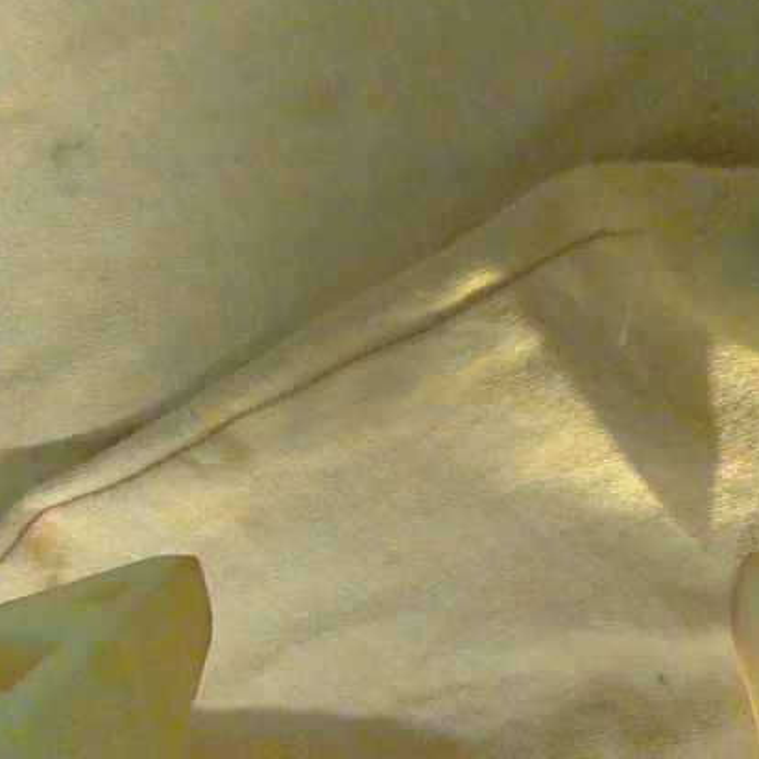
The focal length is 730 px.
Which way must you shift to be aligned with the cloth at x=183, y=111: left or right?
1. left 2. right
1. left
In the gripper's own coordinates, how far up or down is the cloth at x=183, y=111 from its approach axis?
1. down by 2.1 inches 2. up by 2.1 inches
2. up by 2.1 inches
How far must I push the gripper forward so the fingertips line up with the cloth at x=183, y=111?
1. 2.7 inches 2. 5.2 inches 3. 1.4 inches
3. 1.4 inches
